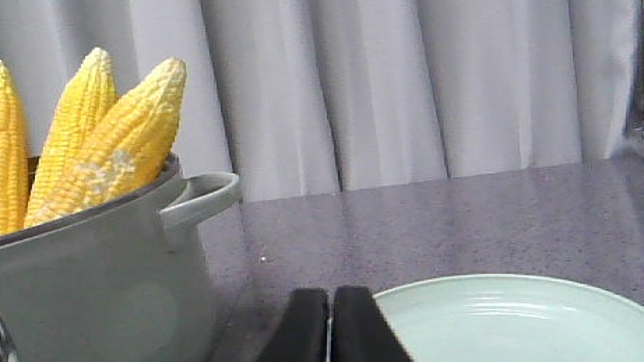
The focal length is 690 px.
Query: How much should the claw move across and up or down to aim at the pot?
Result: 0.131 m to the left, 0.118 m down
Query: What's the distance from my viewpoint to the pot?
Result: approx. 0.319 m
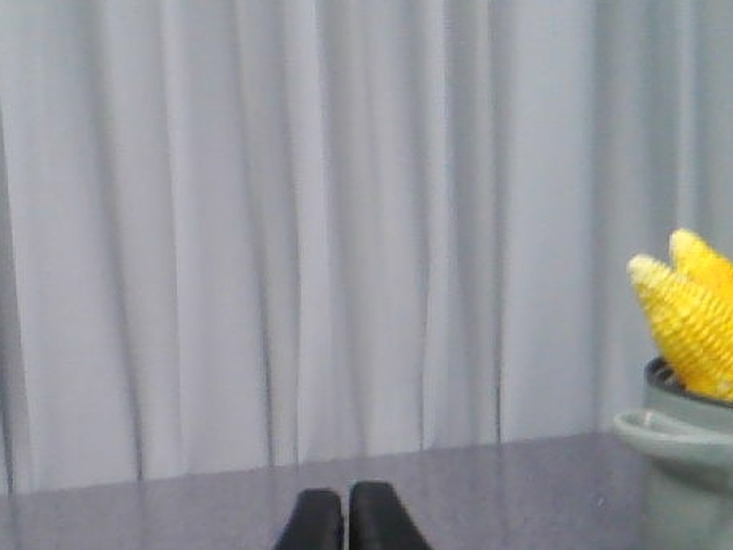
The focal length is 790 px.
Query: What's the distance from my viewpoint to the corn @ (x=721, y=356)?
Result: approx. 0.395 m
